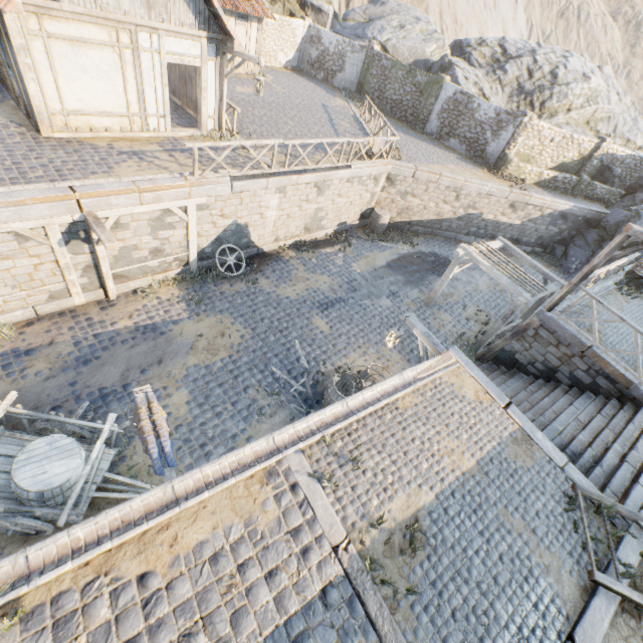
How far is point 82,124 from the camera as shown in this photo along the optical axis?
32.5ft

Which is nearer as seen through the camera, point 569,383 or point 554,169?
point 569,383

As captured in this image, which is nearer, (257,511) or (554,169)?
(257,511)

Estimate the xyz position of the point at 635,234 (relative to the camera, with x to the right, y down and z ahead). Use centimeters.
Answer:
(785, -217, 804)

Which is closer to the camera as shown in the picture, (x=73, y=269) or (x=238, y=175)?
(x=73, y=269)

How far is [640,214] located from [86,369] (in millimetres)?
27153

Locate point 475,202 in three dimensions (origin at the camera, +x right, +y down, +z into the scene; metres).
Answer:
(8.72, -6.73, 18.17)

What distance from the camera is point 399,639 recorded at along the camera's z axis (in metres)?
3.87

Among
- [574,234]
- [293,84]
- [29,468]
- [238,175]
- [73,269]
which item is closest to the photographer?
[29,468]

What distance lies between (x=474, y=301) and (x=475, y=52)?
76.0 ft

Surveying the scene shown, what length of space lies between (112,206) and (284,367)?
6.49 m

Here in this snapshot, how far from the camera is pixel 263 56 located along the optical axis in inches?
943

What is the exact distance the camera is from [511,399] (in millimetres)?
9656

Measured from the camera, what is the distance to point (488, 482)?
5613 millimetres

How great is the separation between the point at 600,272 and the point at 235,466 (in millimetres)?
12857

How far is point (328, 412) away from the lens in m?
5.64

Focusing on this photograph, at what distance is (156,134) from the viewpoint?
11375 mm

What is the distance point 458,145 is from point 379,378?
18506 mm

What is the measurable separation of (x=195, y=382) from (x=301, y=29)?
2857cm

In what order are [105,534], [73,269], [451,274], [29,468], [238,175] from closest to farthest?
1. [105,534]
2. [29,468]
3. [73,269]
4. [238,175]
5. [451,274]

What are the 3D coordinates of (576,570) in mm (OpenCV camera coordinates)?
(3945, 3852, 4980)

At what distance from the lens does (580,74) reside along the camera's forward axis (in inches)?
976

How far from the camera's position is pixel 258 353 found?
1024 centimetres
